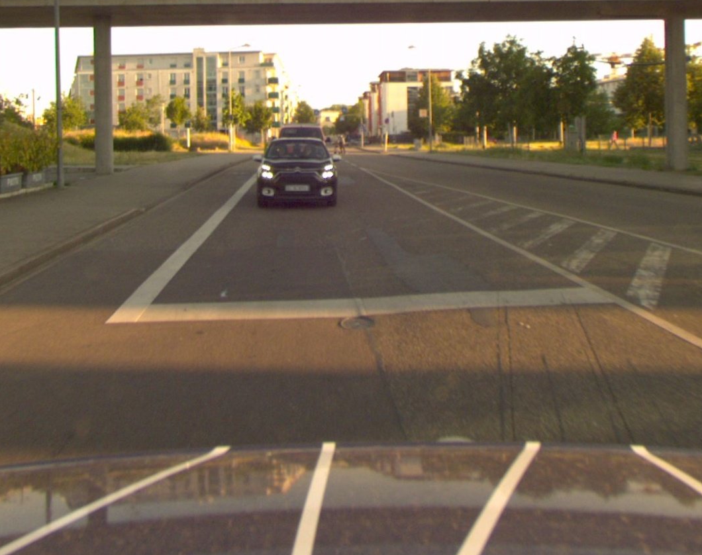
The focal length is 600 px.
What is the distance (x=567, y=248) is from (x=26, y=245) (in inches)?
303

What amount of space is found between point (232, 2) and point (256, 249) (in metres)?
12.7

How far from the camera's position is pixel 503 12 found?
19.9 metres

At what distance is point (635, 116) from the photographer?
5708cm

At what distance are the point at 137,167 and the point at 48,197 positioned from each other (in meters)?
10.8

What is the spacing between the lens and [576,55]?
3003cm

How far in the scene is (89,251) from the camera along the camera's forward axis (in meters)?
8.81

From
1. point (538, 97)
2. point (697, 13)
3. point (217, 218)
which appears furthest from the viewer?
point (538, 97)

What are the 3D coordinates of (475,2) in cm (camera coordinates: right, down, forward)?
(414, -896, 1862)

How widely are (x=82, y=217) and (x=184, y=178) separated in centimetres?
845

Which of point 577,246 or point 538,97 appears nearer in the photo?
point 577,246

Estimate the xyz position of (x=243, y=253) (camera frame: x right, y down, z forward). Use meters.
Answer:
(-1.52, -0.35, 8.54)

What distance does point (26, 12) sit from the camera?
706 inches

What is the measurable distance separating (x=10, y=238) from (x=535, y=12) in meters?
18.3

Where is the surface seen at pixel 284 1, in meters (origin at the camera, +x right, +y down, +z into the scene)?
(-2.17, -8.85, 18.16)

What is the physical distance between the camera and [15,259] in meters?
7.73

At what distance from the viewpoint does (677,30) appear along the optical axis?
20989mm

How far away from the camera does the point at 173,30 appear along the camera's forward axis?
69.7ft

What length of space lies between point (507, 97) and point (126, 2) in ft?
88.0

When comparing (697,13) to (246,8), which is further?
(697,13)

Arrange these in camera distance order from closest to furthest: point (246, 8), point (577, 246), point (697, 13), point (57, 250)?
point (57, 250) → point (577, 246) → point (246, 8) → point (697, 13)

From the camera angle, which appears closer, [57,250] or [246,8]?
[57,250]

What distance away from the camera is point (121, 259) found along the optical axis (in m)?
8.22
